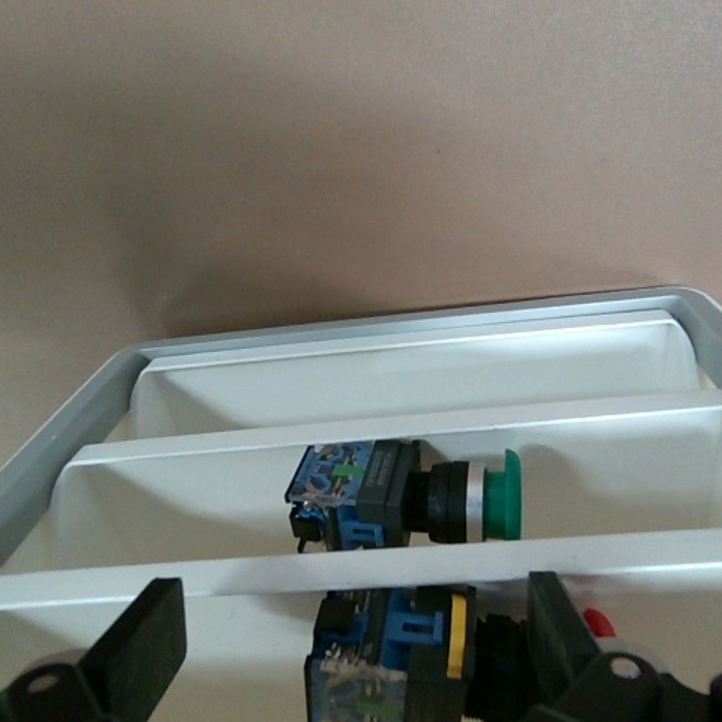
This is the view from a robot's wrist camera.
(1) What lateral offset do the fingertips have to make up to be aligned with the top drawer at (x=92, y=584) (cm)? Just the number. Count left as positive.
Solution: +7.8
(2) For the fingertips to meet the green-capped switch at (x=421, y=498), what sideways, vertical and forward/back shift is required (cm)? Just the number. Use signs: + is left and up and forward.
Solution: -1.9, +1.4, +3.8
